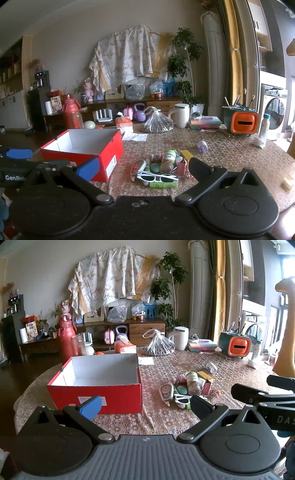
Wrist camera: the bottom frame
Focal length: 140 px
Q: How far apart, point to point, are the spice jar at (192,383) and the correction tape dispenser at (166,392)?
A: 9.4 centimeters
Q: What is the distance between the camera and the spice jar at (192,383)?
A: 44.8 centimeters
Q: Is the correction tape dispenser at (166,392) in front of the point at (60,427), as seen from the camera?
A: nope
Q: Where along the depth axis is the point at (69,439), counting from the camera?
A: 5.1 centimeters
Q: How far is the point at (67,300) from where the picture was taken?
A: 170.7 centimeters
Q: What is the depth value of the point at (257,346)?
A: 61.4 centimeters
